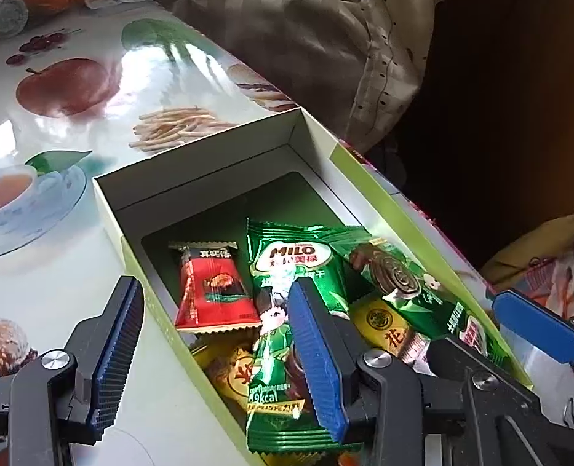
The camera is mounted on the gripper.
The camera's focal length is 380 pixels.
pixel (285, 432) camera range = 13.1 centimetres
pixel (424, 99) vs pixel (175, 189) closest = Pixel (175, 189)
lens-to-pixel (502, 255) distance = 82.1 centimetres
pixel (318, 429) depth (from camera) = 13.4 centimetres
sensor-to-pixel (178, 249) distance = 19.6 centimetres
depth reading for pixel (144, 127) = 24.9 centimetres
